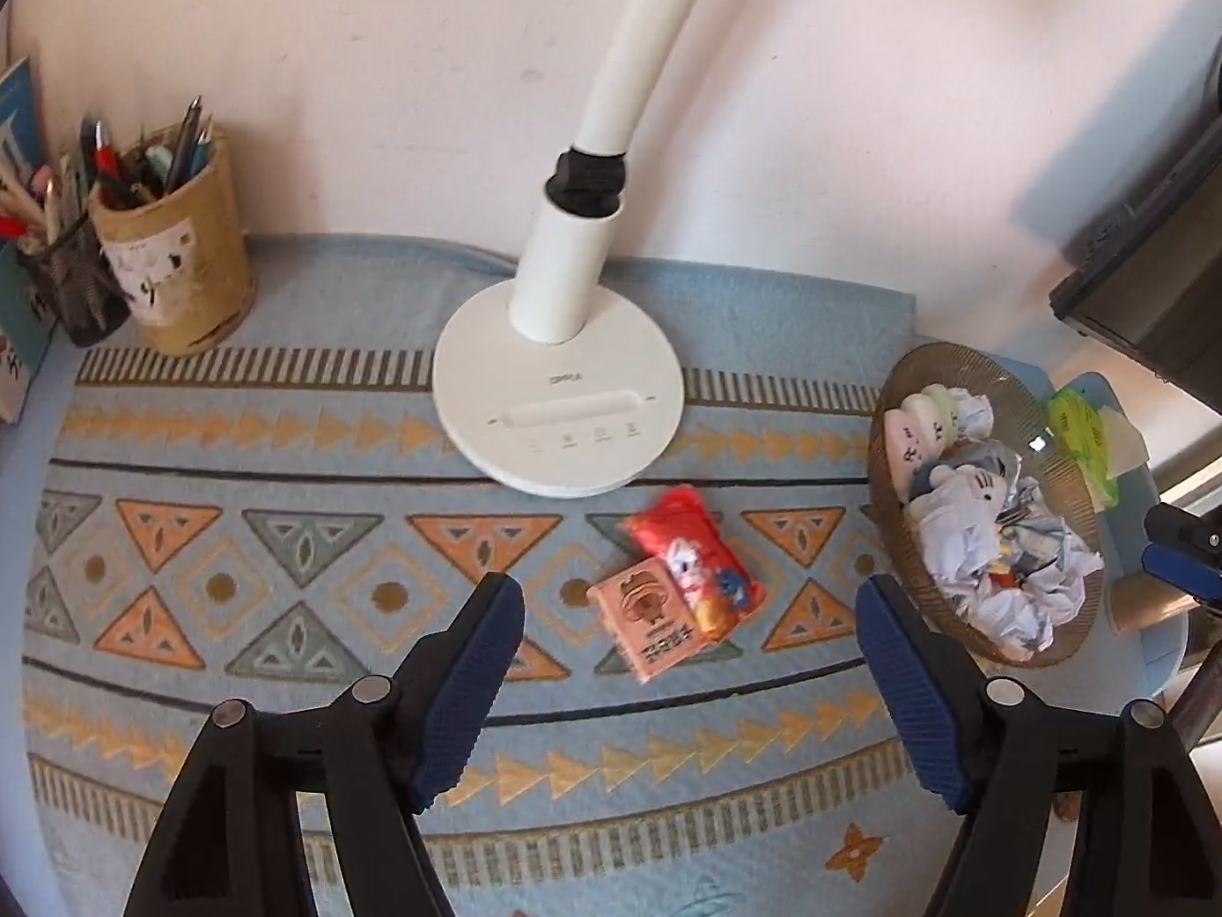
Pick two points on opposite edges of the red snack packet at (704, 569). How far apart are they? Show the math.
Actual size ≈ 8.1 cm
Endpoints: (655, 503), (742, 618)
Size in pixels = sqrt((742 - 655)^2 + (618 - 503)^2) = 144 px
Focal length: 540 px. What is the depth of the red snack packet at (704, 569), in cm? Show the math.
Depth = focal length * actual size / size in pixels = 540 * 8.1 / 144 = 30.4 cm
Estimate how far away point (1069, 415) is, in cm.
51.6
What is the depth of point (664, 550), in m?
0.285
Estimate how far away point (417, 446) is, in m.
0.281
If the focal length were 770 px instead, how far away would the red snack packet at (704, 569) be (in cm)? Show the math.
Depth = focal length * actual size / size in pixels = 770 * 8.1 / 144 = 43.3 cm
